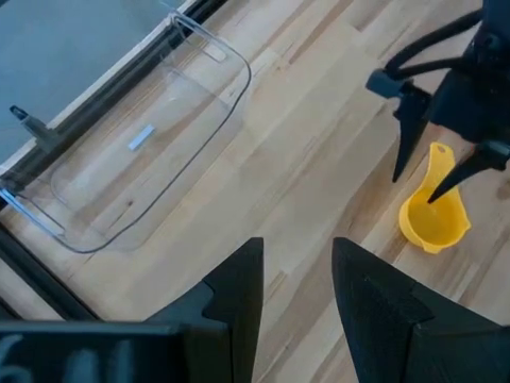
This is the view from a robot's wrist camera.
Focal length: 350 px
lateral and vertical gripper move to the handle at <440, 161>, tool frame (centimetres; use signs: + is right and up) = 20.0, -5.1
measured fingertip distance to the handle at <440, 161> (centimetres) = 38.1
